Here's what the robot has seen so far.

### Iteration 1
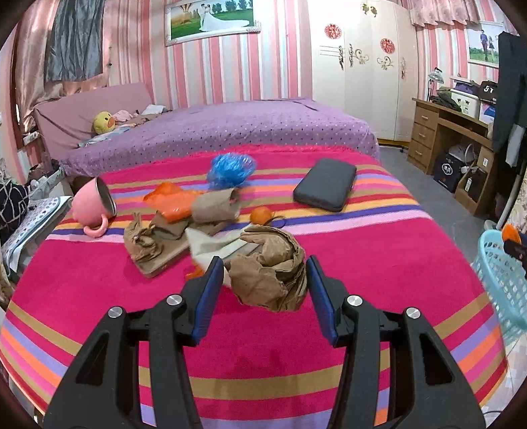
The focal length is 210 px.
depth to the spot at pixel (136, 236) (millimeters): 201
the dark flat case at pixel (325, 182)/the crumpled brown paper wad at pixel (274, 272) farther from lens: dark flat case
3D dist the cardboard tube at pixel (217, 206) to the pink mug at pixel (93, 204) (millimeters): 220
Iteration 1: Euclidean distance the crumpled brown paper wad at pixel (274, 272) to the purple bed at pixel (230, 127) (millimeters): 1009
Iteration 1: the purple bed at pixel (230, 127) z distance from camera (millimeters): 975

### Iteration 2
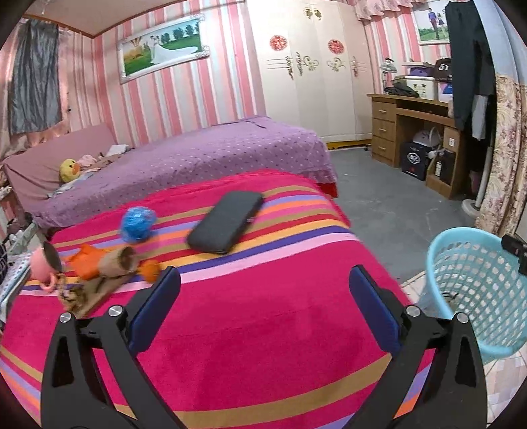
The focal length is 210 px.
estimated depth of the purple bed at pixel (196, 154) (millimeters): 1001

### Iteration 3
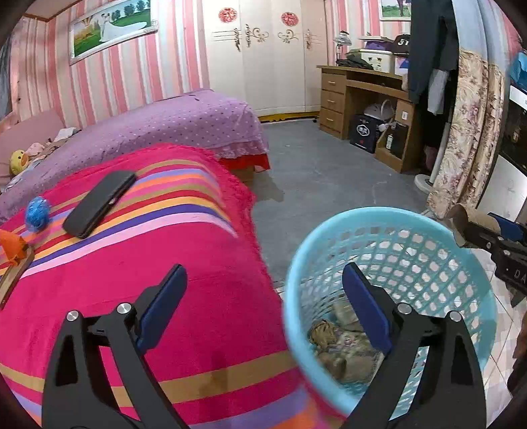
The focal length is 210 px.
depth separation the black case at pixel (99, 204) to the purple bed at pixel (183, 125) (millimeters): 605
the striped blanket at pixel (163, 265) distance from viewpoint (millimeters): 178
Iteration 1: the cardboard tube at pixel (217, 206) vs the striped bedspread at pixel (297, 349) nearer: striped bedspread
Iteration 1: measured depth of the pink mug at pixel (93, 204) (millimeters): 251
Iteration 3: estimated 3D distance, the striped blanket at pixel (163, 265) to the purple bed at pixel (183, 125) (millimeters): 857
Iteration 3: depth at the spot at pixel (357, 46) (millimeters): 1534
